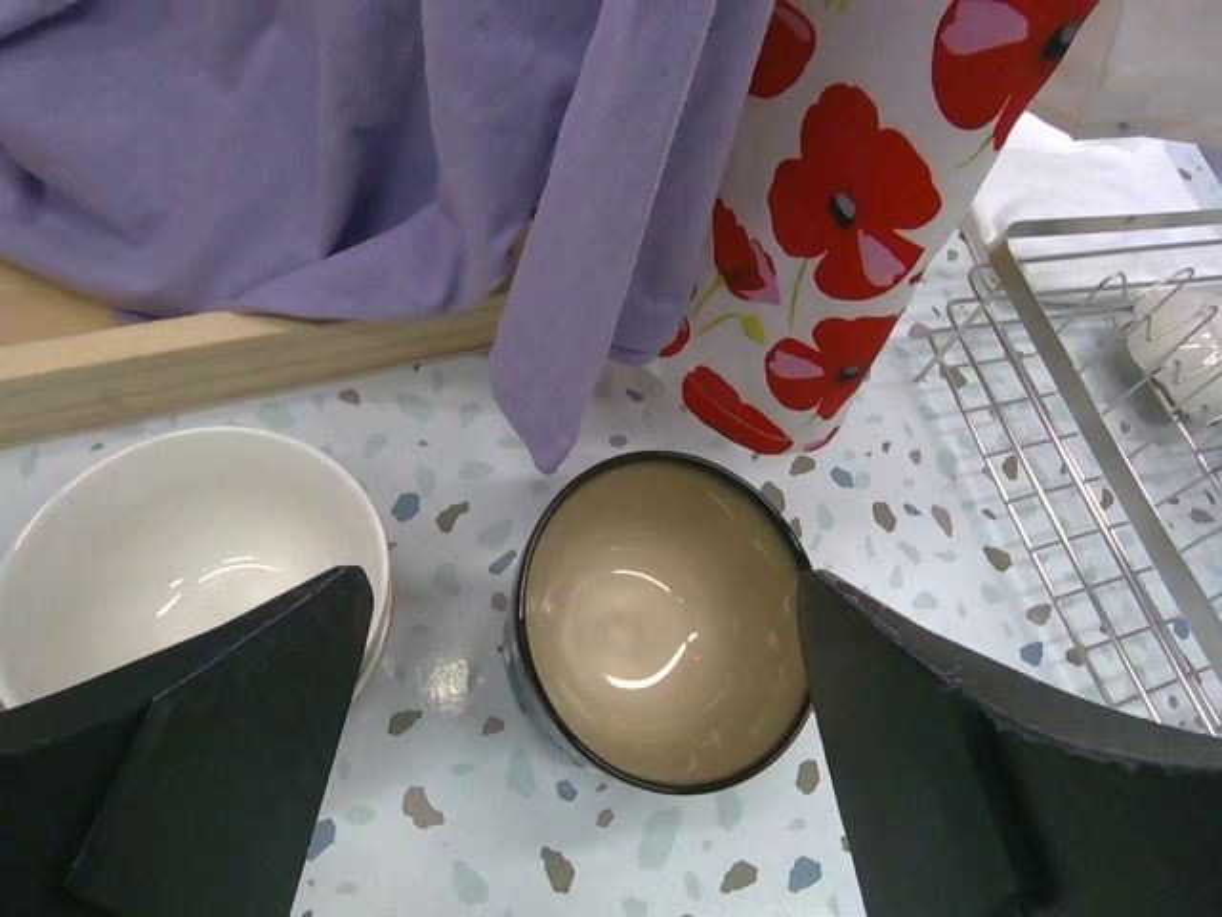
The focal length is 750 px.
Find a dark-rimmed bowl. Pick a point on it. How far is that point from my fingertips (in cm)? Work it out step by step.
Where the fingertips would meet: at (581, 587), depth ≈ 14.8 cm
Dark-rimmed bowl: at (659, 619), depth ≈ 32.2 cm
Ahead = object depth − fingertip depth = 32.2 − 14.8 = 17.4 cm
Right of the fingertips ≈ 2.4 cm
Down from the fingertips ≈ 4.3 cm
Total distance = √(ahead² + right² + down²) = √(17.4² + 2.4² + 4.3²) = 18.1 cm
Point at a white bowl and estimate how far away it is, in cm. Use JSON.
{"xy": [182, 545], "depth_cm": 27.8}
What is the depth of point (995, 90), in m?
0.18
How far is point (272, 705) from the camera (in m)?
0.10
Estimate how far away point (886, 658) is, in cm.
10.1
